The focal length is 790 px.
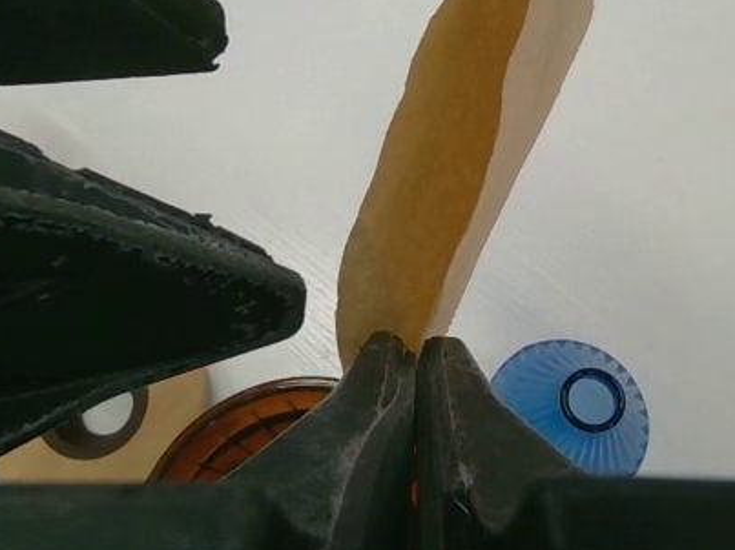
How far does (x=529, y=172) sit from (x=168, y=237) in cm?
42.1

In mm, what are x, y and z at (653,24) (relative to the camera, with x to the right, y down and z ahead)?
(197, -172, 520)

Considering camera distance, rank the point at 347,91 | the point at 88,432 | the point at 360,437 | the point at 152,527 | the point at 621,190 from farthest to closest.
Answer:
the point at 347,91 > the point at 621,190 > the point at 88,432 > the point at 360,437 > the point at 152,527

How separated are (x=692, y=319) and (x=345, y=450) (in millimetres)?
417

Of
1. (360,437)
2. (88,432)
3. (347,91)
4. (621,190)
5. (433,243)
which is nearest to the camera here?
(360,437)

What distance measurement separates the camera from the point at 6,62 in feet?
0.479

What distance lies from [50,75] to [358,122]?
0.370 metres

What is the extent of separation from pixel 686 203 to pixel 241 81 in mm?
300

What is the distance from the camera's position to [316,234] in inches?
19.27

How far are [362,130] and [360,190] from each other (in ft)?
0.139

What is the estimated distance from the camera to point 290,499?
73mm

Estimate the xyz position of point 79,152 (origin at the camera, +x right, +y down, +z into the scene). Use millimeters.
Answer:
(-184, -80, 518)

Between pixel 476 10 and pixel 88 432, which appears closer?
pixel 476 10

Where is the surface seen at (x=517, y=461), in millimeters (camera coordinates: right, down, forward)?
(16, 20, 84)

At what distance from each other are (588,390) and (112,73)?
0.286 m

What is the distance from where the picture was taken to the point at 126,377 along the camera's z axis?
10.9 cm

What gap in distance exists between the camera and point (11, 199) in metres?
0.081

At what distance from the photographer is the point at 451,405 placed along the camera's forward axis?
0.100 m

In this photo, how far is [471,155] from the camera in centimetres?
11.0

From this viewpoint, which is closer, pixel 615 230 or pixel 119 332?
pixel 119 332

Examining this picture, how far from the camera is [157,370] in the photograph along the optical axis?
111mm

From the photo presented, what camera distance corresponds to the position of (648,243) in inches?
18.62

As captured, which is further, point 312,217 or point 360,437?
point 312,217
